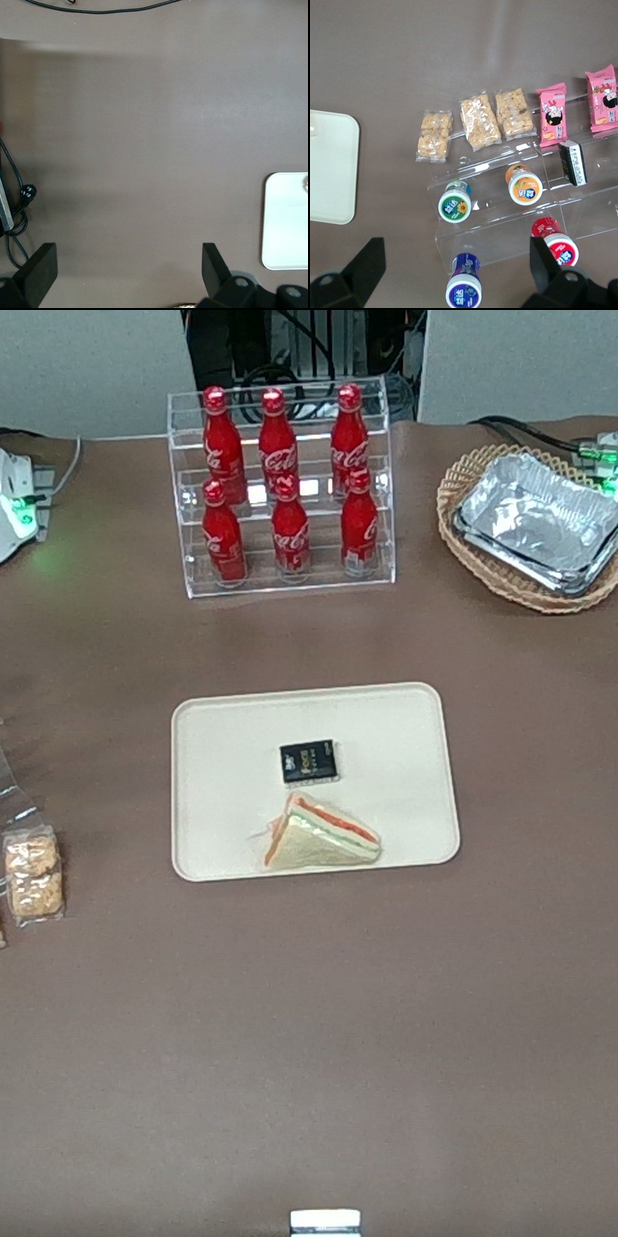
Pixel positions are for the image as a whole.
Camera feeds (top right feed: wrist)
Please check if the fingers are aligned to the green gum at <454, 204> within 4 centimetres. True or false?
False.

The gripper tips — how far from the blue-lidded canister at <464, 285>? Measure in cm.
26.2

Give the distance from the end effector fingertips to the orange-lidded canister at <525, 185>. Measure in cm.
27.4

